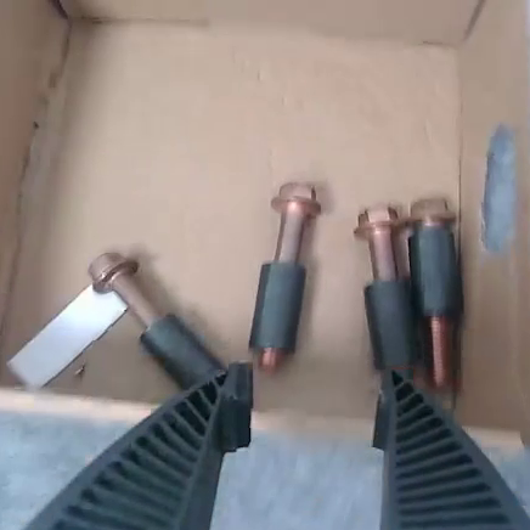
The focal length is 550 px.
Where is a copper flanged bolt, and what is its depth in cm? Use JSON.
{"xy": [112, 272], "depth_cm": 21.3}
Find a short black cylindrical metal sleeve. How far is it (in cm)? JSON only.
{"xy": [282, 280], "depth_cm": 21.0}
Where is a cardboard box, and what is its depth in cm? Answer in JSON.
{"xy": [90, 127], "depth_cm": 24.2}
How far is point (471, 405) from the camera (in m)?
0.197
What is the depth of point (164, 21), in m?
0.255
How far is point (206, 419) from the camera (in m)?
0.112
